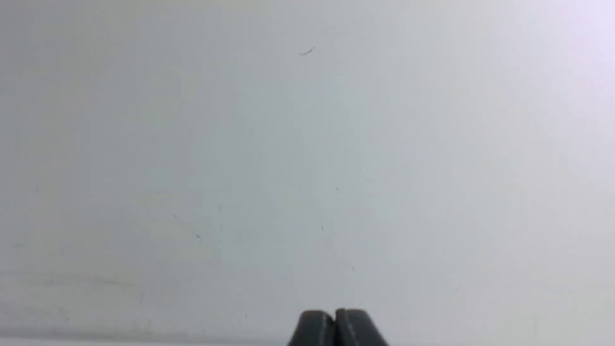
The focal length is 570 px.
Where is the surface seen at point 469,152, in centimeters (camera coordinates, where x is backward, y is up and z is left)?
(-69.1, 2.5, -19.3)

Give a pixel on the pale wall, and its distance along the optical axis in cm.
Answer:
(304, 124), 68.5 cm

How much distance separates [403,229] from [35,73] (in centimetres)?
47.7

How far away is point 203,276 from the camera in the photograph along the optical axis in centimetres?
74.3

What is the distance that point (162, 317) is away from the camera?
0.761 meters

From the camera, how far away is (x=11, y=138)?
69.8 centimetres

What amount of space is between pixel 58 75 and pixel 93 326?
1.093 ft

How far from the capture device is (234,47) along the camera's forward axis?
2.177 ft

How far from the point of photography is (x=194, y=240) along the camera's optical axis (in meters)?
0.729

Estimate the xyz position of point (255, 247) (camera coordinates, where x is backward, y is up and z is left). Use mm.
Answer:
(-730, -95, 66)

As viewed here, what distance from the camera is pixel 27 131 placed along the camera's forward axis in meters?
0.695

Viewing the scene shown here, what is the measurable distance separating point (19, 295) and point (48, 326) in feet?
0.186

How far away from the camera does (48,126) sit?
693 millimetres

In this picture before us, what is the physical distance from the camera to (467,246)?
0.723 metres

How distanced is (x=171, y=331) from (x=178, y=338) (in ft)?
0.049
